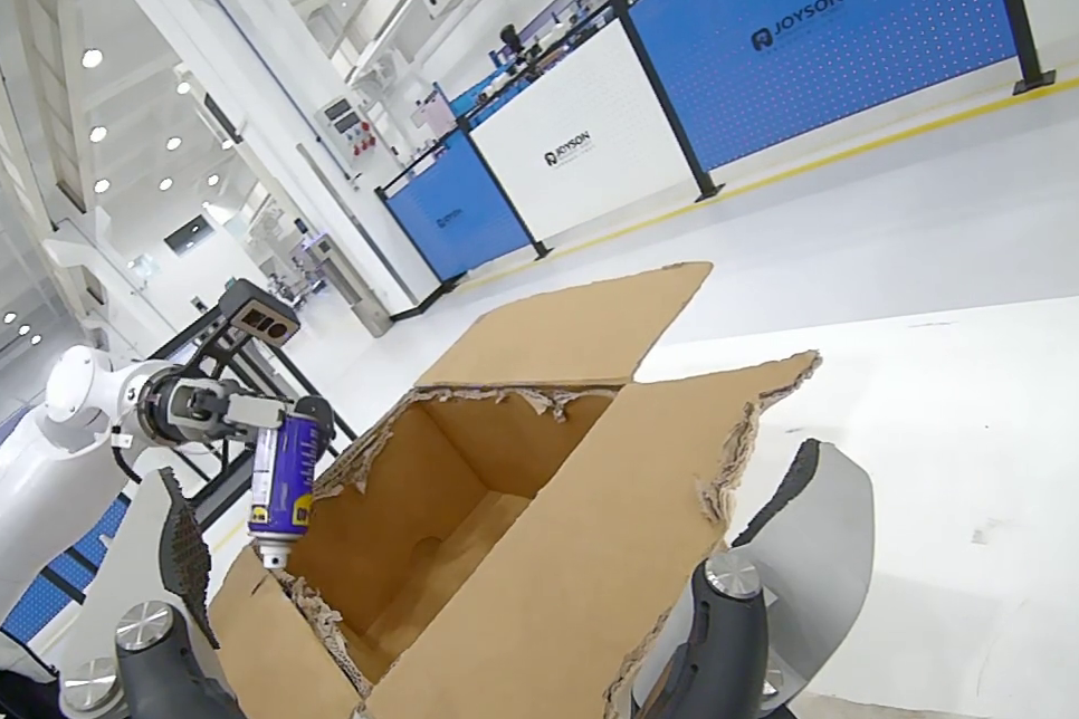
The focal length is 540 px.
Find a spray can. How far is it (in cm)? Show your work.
Pixel: (286, 453)
Endpoints: (264, 564), (298, 412)
Span in pixels = √((298 − 264)² + (564 − 412)²) = 156 px
True span ≈ 12.1 cm
Distance from the camera = focal length × true span ÷ span in pixels = 540 × 12.1 ÷ 156 = 41.9 cm
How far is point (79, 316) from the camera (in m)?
5.684
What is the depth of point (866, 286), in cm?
162.5
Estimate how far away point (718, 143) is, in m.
2.933
